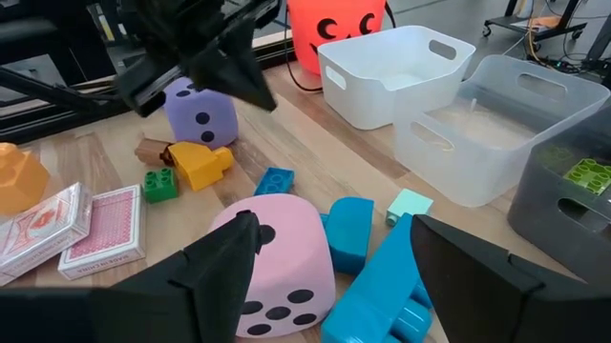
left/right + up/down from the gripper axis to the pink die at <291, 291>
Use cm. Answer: Left: 2.0 cm / down: 8.2 cm.
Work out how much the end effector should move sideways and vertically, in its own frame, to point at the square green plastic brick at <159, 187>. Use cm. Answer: Left: 17.2 cm / down: 7.9 cm.
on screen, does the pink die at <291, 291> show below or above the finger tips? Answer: Below.
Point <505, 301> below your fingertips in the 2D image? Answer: Yes.
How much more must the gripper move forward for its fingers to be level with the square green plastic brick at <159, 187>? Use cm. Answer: 21.8 cm.
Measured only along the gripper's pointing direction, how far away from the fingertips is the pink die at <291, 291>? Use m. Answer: 0.060 m.
